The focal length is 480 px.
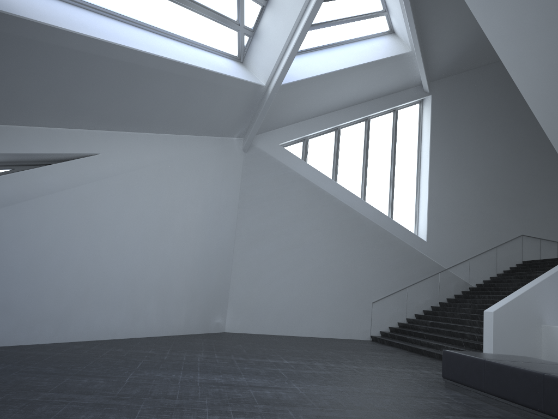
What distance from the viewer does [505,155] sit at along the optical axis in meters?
20.6

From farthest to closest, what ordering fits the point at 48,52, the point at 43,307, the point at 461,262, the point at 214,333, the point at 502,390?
the point at 461,262 > the point at 214,333 > the point at 43,307 > the point at 48,52 > the point at 502,390

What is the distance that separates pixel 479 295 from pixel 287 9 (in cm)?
1139

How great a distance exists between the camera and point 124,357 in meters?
7.70

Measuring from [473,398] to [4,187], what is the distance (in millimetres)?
7788

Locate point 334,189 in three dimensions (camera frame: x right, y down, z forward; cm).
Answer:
(190, -69, 1664)

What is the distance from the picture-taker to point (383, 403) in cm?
588

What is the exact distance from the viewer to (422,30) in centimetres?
1578

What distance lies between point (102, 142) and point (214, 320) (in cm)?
627

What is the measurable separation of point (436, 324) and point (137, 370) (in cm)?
1103

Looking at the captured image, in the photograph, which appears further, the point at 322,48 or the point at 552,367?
the point at 322,48

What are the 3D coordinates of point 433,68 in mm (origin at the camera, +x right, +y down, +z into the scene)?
(5882, -5363, 18399)

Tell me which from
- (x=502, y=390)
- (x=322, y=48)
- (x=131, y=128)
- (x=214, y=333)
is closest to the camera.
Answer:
(x=502, y=390)

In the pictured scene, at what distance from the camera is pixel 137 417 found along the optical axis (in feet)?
14.0

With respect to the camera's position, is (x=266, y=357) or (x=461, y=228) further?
(x=461, y=228)

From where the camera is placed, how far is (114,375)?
20.1 feet

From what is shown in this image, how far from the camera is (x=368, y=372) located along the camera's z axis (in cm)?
844

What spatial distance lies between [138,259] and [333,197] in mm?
7885

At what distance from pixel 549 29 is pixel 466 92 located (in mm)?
10684

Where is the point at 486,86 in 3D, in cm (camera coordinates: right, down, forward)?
(887, -525, 2063)

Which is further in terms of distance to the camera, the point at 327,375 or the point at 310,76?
the point at 310,76

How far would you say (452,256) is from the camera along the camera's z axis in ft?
61.0

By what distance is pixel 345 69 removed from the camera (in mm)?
15234
